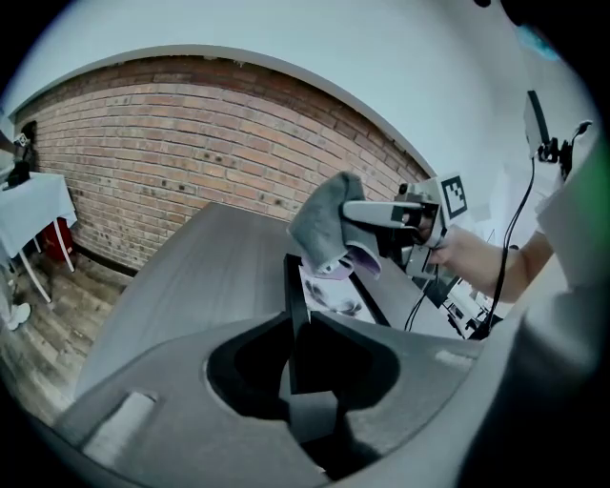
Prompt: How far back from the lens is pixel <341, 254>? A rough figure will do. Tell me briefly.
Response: Pixel <341, 254> has a depth from the camera of 18 cm.

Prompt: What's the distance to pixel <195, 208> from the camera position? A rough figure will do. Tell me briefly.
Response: Pixel <195, 208> lies at roughly 66 cm from the camera.

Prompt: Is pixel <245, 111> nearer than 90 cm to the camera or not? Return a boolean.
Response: true

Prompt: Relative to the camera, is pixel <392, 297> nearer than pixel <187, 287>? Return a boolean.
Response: false

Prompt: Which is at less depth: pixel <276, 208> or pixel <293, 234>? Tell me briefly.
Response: Between pixel <293, 234> and pixel <276, 208>, the nearer to the camera turns out to be pixel <293, 234>.

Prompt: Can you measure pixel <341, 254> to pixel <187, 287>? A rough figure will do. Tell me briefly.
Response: The segment joining pixel <341, 254> and pixel <187, 287> has a length of 32 cm.

